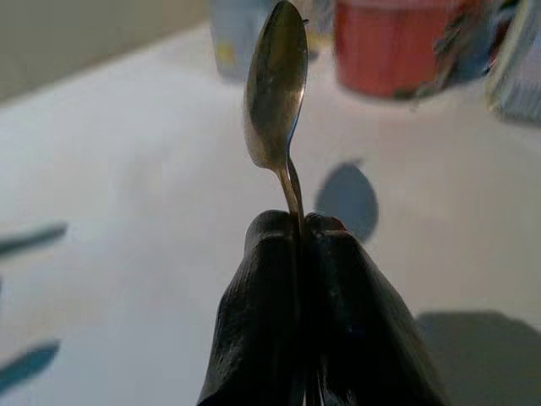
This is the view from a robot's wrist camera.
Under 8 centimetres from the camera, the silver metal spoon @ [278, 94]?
No.

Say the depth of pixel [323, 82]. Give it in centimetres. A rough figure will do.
Estimated at 35 centimetres.

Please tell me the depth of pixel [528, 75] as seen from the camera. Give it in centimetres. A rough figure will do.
I'd say 24 centimetres.

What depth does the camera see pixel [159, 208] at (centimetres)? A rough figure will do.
Estimated at 22 centimetres.

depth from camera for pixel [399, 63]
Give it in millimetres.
Around 269 millimetres.

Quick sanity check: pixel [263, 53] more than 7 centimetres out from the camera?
Yes.

